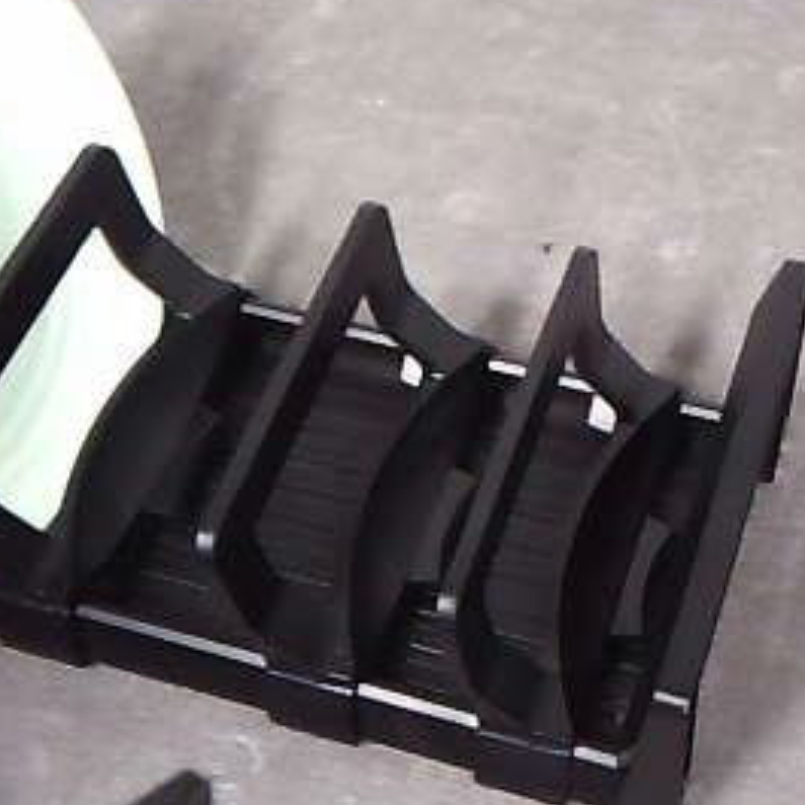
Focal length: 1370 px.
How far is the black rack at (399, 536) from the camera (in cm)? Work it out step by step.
Actual span ~ 12.3 cm
Edge pixels: (263, 707), (391, 235)
Span in pixels = sqrt((391 - 263)**2 + (707 - 235)**2) = 489 px
Depth = focal length * actual span / span in pixels = 1370 * 12.3 / 489 = 34.5 cm
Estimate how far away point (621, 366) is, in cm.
35.5
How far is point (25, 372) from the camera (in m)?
0.383
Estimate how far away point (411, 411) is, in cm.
35.4
